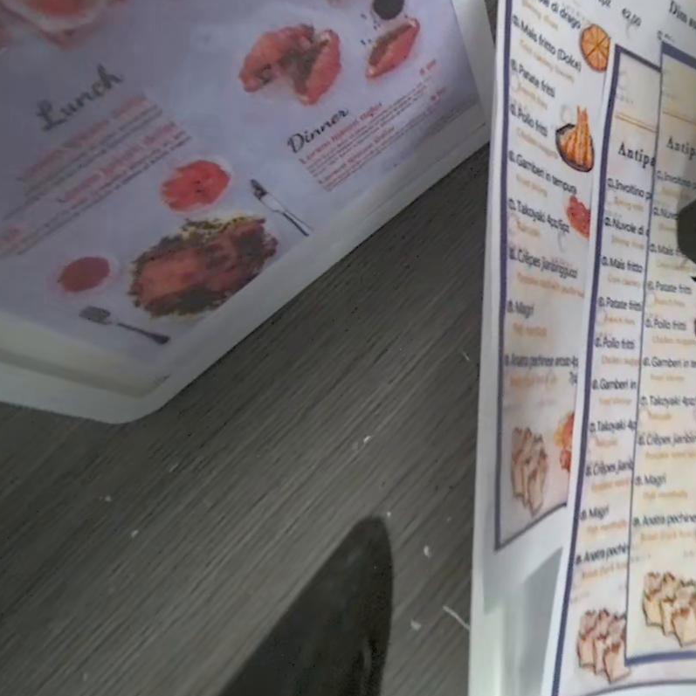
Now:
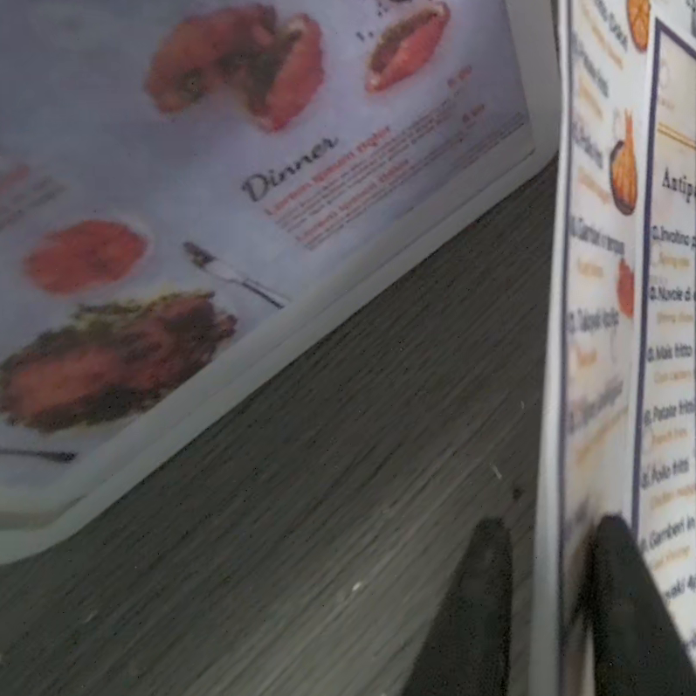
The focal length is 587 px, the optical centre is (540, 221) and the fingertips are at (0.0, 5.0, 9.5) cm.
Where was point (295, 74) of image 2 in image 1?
[323, 67]
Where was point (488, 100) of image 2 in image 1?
[448, 84]
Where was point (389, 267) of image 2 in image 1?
[383, 209]
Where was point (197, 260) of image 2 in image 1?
[257, 193]
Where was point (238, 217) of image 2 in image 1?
[284, 164]
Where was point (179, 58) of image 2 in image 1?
[259, 58]
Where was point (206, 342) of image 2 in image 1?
[257, 258]
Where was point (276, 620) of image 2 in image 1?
[309, 464]
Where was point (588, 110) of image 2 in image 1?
[528, 101]
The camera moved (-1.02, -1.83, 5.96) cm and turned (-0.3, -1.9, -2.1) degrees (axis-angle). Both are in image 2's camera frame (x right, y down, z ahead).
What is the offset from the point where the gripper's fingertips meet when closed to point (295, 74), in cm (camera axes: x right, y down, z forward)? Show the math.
Same point in image 1: (323, 67)
Lens distortion: small
Corrected for the turn = (323, 67) rotated by (0.3, 1.9, 2.1) degrees = (350, 58)
Disparity in x = 350 − 295 = 55 px
Pixels from centre = 350 − 540 = -190 px
Depth = (focal length × move right − pixels from centre × move ahead) ÷ disparity = (587 × (-1.02) − (-190) × 5.96) ÷ 55 = (-598.74 − (-1132.4)) ÷ 55 = 533.66 ÷ 55 = 9.7 cm
Right of the camera = (x − centre x) × depth ÷ focal length = (295 − 540) × 9.7 ÷ 587 = -4.0 cm
Down from the camera = (y − centre y) × depth ÷ focal length = (74 − 221) × 9.7 ÷ 587 = -2.4 cm
Offset = (right, down, depth) − fingertips = (-4.0, -2.4, 9.7) − (0.0, 5.0, 9.5) = (-4.0, -7.4, 0.2) cm
Between the fingers? no
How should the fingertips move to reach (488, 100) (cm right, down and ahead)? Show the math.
Same point in image 1: (448, 84)
Lens distortion: small, but non-square pixels can throw off triangulation
Depth by eye ≈ 13.5 cm
Right of the camera ≈ -1.2 cm
Down from the camera ≈ -2.6 cm
Offset = (right, down, depth) − fingertips = (-1.2, -2.6, 13.5) − (0.0, 5.0, 9.5) = (-1.2, -7.6, 4.0) cm
Between the fingers? no
